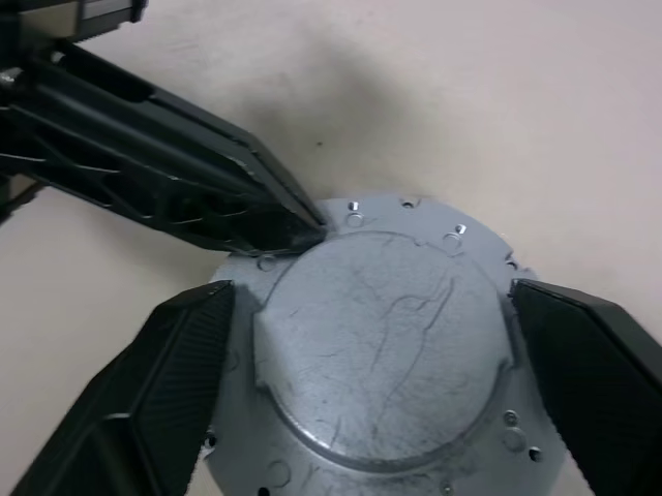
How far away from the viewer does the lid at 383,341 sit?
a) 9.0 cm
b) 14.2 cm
a
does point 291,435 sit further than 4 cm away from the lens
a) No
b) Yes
b
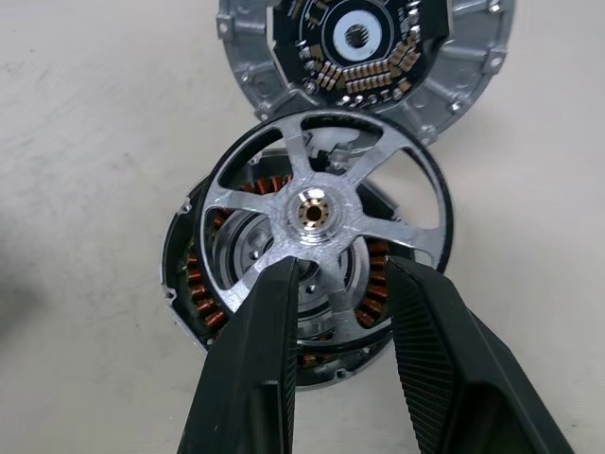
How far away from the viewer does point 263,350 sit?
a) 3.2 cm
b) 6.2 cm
b
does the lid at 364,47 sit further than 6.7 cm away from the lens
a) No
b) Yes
b
